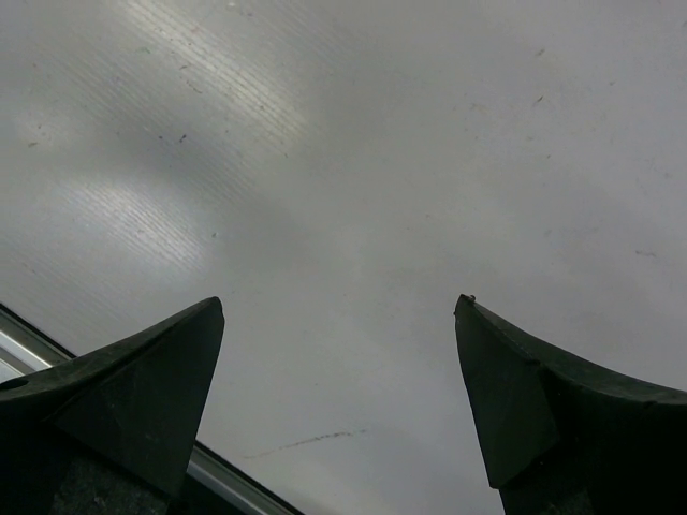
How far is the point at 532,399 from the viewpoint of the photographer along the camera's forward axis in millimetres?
85

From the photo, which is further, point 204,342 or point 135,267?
point 135,267

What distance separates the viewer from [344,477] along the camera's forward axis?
1.104 feet

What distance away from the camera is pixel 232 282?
1.051ft

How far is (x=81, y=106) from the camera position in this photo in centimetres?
30.6

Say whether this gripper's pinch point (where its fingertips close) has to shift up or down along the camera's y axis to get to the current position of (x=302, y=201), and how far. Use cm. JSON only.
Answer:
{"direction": "up", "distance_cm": 5.9}

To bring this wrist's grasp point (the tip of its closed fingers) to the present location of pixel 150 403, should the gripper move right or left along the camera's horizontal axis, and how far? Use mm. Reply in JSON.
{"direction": "left", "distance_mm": 42}

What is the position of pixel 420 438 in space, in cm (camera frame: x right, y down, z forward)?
(5.4, 14.7, 33.7)

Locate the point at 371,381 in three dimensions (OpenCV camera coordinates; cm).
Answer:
(1.5, 9.9, 33.2)

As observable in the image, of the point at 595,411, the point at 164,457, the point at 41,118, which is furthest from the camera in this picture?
the point at 41,118

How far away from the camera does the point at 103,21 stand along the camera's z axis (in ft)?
0.992

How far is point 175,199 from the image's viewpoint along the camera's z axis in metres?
0.314

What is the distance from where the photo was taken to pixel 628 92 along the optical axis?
1.069 feet

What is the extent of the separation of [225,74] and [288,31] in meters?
0.056

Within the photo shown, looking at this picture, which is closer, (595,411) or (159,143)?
(595,411)

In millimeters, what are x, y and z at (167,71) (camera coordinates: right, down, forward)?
(-135, -135, 307)

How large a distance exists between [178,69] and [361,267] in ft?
0.654

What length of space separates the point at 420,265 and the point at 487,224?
0.061 meters

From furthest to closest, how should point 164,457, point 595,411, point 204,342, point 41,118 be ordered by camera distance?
point 41,118
point 204,342
point 164,457
point 595,411

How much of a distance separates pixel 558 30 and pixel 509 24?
39 millimetres

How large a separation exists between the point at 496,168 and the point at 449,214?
0.165ft

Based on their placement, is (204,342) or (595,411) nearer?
(595,411)

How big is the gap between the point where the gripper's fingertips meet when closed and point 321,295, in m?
0.177

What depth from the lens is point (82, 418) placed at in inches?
2.90

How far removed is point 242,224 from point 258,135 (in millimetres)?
67

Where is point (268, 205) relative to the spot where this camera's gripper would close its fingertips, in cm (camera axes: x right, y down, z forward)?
(-5.7, -5.6, 16.9)

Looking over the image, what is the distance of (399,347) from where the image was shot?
0.331 metres
